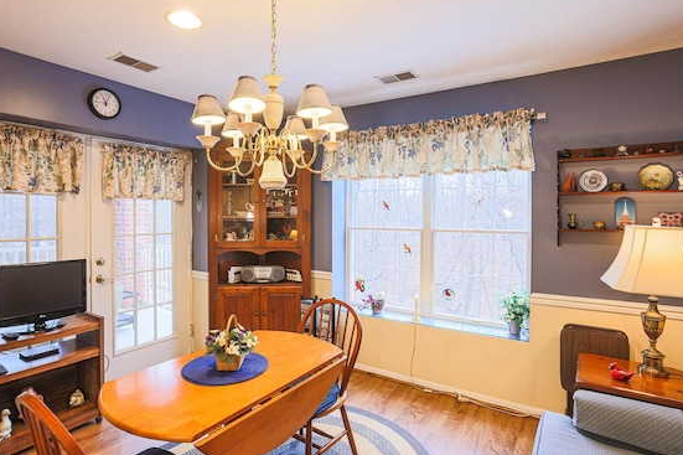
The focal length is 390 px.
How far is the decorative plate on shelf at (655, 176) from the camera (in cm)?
232.6
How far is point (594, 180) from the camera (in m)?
2.525
